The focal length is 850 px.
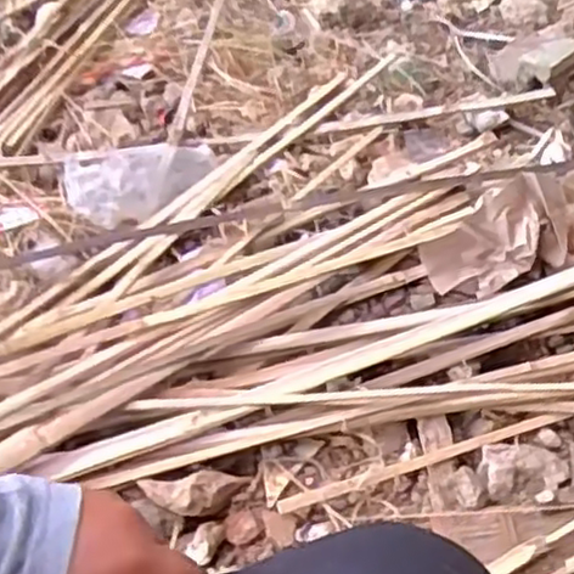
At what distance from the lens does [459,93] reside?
131.7 cm

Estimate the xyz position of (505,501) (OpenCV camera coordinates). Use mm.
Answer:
(223, 220, 834)

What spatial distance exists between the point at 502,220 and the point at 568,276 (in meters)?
0.10

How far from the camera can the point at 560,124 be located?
4.064 feet

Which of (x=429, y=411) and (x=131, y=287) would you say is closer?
(x=429, y=411)

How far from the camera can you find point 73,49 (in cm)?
135.0

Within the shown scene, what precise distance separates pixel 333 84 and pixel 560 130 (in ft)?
1.11

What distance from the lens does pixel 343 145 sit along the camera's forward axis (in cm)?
117.5

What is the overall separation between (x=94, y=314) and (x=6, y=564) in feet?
1.83

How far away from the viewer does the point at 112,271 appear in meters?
1.03

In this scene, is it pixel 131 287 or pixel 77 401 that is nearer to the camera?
pixel 77 401

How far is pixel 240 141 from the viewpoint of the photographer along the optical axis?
120.5 centimetres

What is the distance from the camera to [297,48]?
52.95 inches

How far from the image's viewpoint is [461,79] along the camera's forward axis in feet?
4.38

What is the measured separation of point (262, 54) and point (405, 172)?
0.34 meters

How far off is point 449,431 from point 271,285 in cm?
26.3

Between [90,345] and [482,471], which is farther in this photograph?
[90,345]

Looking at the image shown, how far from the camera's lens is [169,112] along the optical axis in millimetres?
1290

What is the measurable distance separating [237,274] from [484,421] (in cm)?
32.6

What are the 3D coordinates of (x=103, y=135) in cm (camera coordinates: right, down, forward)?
(-24.5, -20.5, 123.0)

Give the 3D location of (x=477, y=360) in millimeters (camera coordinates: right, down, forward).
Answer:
(216, 83, 934)
